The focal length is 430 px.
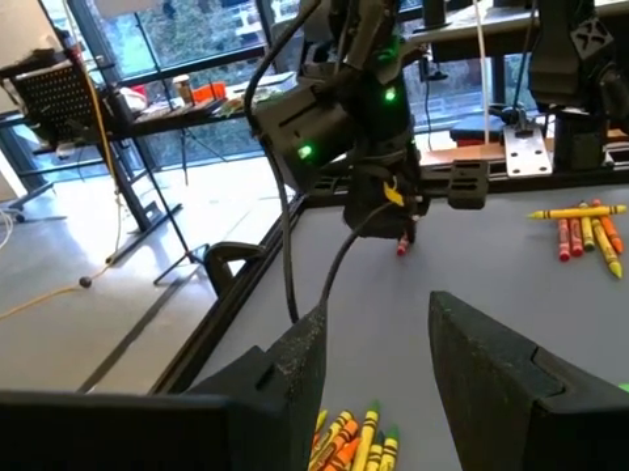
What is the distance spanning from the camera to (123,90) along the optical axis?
2168 millimetres

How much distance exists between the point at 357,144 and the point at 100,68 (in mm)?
2060

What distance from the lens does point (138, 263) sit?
8.366ft

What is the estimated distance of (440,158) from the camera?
0.634 m

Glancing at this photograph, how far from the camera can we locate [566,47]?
1.388 ft

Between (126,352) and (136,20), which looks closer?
(126,352)

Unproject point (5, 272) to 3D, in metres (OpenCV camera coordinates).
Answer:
(-2.101, 0.255, 2.935)

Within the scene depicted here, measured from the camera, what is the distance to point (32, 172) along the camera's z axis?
151.64 inches

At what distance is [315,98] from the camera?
1.104 ft

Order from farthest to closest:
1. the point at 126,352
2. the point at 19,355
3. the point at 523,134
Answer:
1. the point at 19,355
2. the point at 126,352
3. the point at 523,134

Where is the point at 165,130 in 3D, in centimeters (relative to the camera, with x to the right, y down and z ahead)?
(-69.9, -49.7, 202.4)

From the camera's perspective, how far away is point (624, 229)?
404 mm

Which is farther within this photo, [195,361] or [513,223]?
[513,223]

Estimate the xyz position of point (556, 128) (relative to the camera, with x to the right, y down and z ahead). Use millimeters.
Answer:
(291, -129, 498)

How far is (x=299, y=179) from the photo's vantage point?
338 mm

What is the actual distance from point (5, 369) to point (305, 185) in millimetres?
2230

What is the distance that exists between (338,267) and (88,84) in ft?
6.396

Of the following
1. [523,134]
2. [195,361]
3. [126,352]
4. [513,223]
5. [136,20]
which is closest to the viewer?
[195,361]

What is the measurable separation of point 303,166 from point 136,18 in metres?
3.687

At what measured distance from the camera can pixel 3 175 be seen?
12.481 feet

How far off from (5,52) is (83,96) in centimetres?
216.9

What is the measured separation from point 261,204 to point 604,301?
2.607m

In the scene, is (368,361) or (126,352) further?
(126,352)
